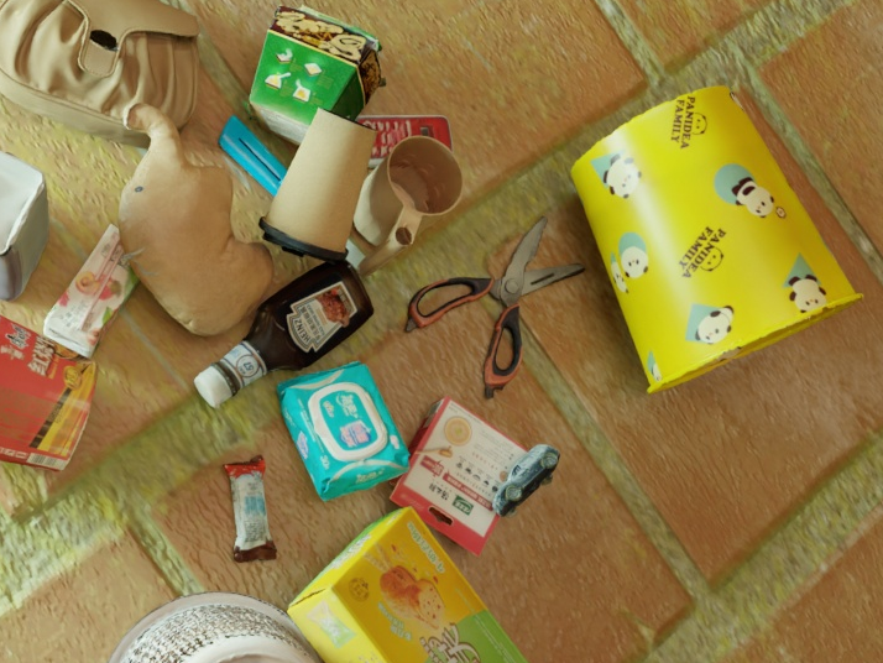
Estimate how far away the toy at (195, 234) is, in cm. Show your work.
Endpoints: (126, 110), (235, 325)
Actual size ≈ 22.9 cm
Size in pixels = √((235 − 126)² + (325 − 110)²) = 241 px
Focal length ≈ 1130 px
Depth = focal length × actual size ÷ size in pixels = 1130 × 22.9 ÷ 241 = 107.4 cm
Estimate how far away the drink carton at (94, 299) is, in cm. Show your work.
Endpoints: (117, 226), (47, 337)
Actual size ≈ 12.6 cm
Size in pixels = √((117 − 47)² + (337 − 226)²) = 131 px
Depth = focal length × actual size ÷ size in pixels = 1130 × 12.6 ÷ 131 = 108.7 cm
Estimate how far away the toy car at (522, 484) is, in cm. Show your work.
Endpoints: (493, 509), (558, 450)
Actual size ≈ 8.8 cm
Size in pixels = √((558 − 493)² + (509 − 450)²) = 88 px
Depth = focal length × actual size ÷ size in pixels = 1130 × 8.8 ÷ 88 = 113.0 cm
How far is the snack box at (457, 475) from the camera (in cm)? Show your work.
Endpoints: (489, 424), (427, 525)
Actual size ≈ 12.1 cm
Size in pixels = √((489 − 427)² + (525 − 424)²) = 119 px
Depth = focal length × actual size ÷ size in pixels = 1130 × 12.1 ÷ 119 = 114.9 cm
